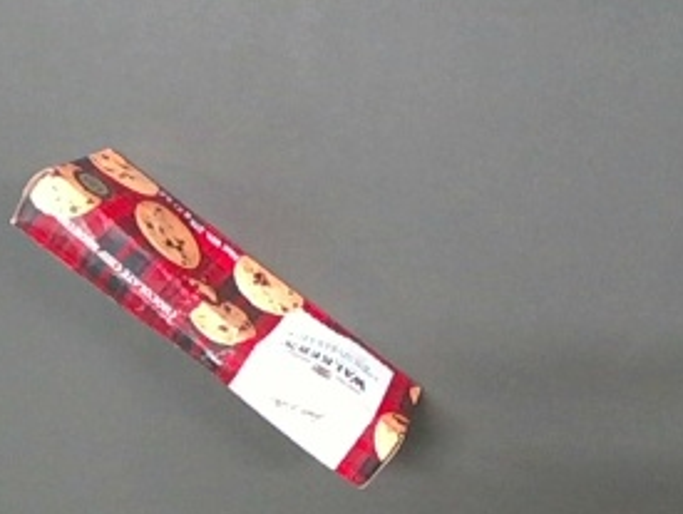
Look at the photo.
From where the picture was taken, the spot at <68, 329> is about 23in away.
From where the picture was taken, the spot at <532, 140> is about 22in away.
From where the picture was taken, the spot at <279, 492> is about 23in away.
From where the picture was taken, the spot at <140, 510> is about 23in away.
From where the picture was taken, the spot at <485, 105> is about 22in away.
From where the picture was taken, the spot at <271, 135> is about 22in away.
